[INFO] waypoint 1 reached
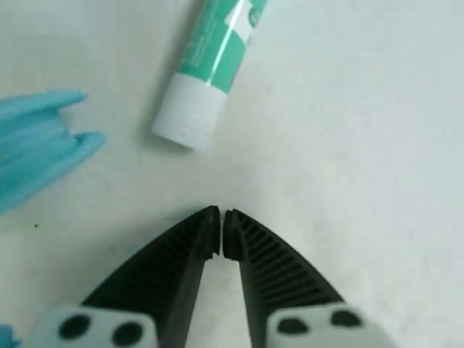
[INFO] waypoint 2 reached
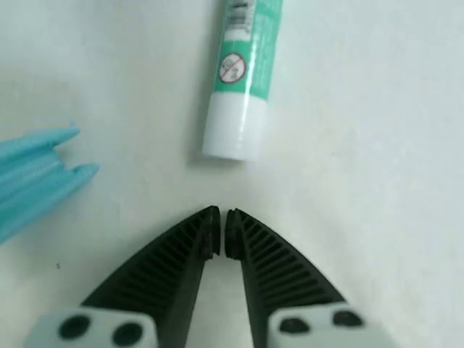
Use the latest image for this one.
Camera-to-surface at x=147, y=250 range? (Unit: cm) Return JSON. {"value_cm": 10.4}
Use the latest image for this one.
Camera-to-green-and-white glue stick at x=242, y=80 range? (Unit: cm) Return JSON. {"value_cm": 13.0}
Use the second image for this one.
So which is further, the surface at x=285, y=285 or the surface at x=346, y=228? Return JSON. {"value": "surface at x=346, y=228"}
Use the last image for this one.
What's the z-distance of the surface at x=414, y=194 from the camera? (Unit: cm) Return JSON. {"value_cm": 13.2}
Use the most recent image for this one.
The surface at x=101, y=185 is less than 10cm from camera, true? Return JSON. {"value": false}
